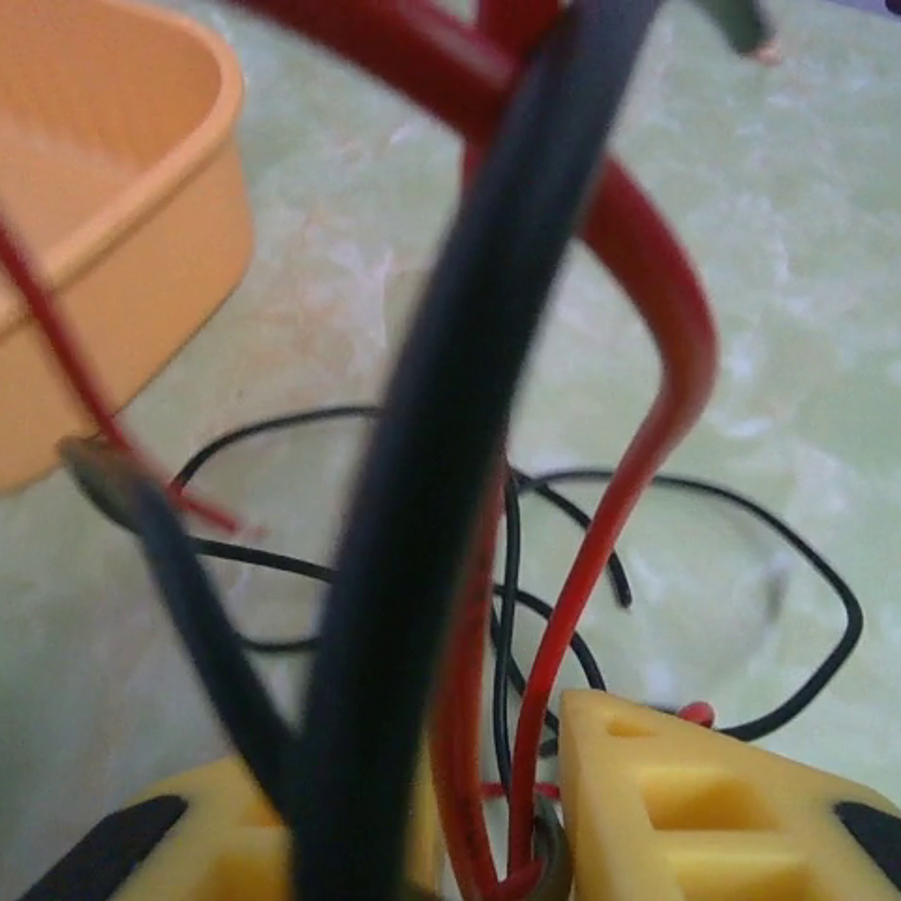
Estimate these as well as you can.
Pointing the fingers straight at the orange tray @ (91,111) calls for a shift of fifteen centimetres left and five centimetres up.
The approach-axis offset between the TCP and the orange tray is twenty-two centimetres.
